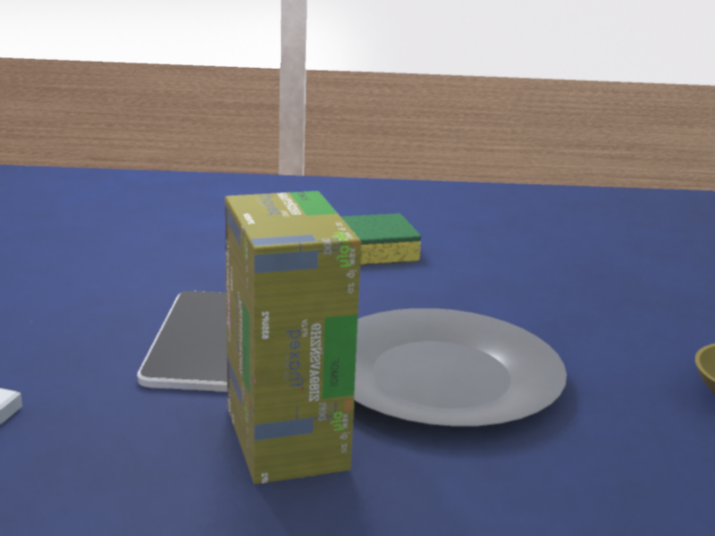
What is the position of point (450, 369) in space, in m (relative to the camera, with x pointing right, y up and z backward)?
(0.069, -0.076, -0.702)

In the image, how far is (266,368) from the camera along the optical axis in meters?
0.538

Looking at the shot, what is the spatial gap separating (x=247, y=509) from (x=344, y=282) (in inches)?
5.67

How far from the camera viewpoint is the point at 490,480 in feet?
1.906

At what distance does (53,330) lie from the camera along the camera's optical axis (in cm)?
74.2

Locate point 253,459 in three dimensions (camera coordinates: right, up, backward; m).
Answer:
(-0.062, -0.115, -0.561)

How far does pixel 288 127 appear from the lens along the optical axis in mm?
2326

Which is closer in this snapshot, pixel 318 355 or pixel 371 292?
pixel 318 355

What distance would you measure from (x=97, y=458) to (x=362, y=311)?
11.17 inches

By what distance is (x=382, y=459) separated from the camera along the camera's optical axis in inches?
23.49

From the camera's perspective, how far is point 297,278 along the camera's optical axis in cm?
52.1

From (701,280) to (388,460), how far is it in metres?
0.442

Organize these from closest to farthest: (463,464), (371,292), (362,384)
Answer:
(463,464) → (362,384) → (371,292)

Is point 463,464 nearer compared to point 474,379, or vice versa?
point 463,464

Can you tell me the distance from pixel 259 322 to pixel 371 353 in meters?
0.204

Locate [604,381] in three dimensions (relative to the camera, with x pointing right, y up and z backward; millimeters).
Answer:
(185, -85, -704)

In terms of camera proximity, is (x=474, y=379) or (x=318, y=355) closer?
(x=318, y=355)

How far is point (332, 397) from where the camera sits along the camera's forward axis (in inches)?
22.00

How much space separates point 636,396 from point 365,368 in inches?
7.82

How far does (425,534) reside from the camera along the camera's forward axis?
53.0cm

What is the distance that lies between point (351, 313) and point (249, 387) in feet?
0.249

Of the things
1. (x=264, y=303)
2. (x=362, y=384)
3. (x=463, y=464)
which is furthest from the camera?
(x=362, y=384)

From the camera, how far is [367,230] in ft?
2.974
